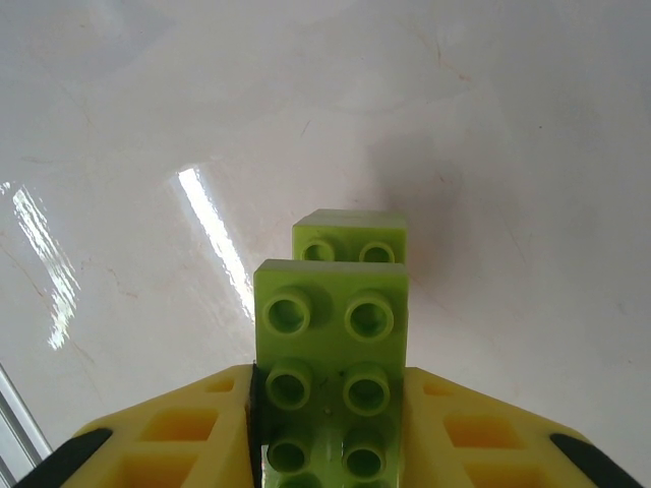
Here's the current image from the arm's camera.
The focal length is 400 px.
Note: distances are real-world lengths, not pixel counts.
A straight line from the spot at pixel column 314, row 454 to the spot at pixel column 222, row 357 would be 138 mm long.
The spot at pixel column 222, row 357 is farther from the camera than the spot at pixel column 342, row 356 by 131 mm.
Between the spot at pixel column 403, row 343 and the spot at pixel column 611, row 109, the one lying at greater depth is the spot at pixel column 611, row 109.
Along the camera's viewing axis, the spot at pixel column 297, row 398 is 84 mm out.
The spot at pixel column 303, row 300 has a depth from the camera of 80 mm.
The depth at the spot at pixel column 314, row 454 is 88 mm.
